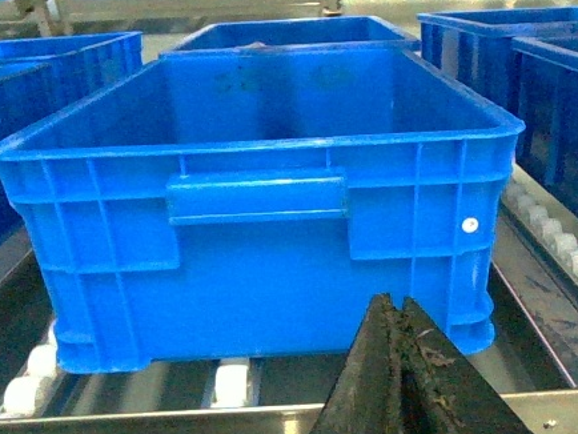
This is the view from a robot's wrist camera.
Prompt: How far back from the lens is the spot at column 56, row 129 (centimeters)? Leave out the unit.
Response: 39.0

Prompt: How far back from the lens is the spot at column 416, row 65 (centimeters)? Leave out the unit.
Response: 57.1

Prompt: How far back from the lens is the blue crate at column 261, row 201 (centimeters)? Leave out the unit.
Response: 30.7

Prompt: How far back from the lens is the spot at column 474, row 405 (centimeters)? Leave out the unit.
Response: 7.1

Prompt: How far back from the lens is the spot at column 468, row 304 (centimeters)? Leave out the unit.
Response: 35.4

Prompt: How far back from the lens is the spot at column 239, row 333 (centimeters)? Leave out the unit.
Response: 36.9

